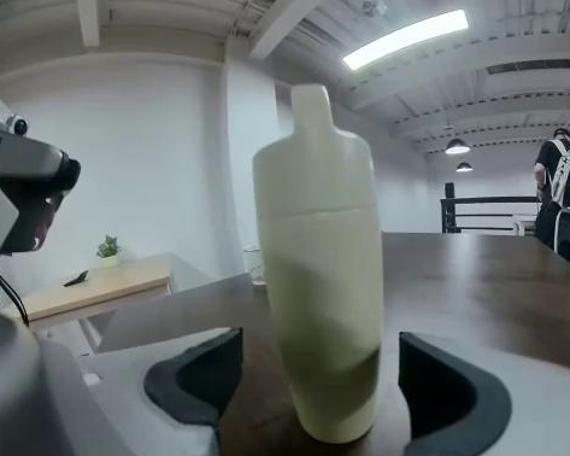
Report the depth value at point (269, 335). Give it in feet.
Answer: 0.7 feet.
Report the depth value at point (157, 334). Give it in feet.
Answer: 0.8 feet.
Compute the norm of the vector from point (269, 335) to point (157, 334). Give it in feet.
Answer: 0.6 feet.
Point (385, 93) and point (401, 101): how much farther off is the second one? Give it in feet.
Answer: 1.7 feet.
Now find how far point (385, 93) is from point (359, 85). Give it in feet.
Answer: 1.5 feet.
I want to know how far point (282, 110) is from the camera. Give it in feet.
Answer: 6.4 feet.
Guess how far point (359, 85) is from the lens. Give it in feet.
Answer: 7.6 feet.
